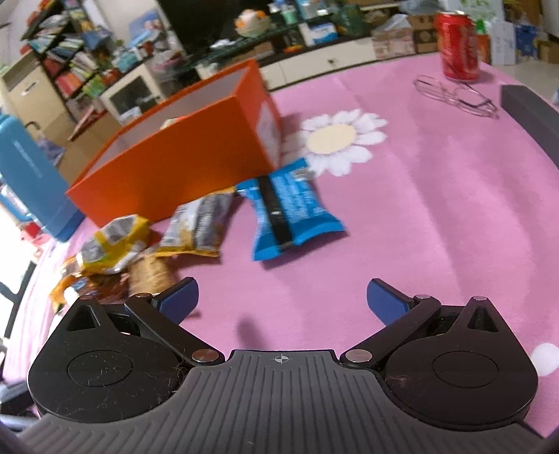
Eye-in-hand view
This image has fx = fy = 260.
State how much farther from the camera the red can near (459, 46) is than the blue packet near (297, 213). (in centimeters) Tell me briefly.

4.8 centimeters more distance.

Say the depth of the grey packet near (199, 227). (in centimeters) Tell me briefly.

Roughly 22.5 centimeters.

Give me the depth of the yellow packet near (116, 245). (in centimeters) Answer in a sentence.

I'd estimate 23.7 centimeters.

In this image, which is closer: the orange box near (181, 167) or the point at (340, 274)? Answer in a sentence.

The point at (340, 274) is closer.

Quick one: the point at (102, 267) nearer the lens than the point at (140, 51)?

Yep.

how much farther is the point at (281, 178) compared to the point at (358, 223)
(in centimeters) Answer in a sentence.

The point at (281, 178) sits 3.3 centimeters further back.

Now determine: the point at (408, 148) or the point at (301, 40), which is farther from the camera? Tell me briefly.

Looks like the point at (301, 40).

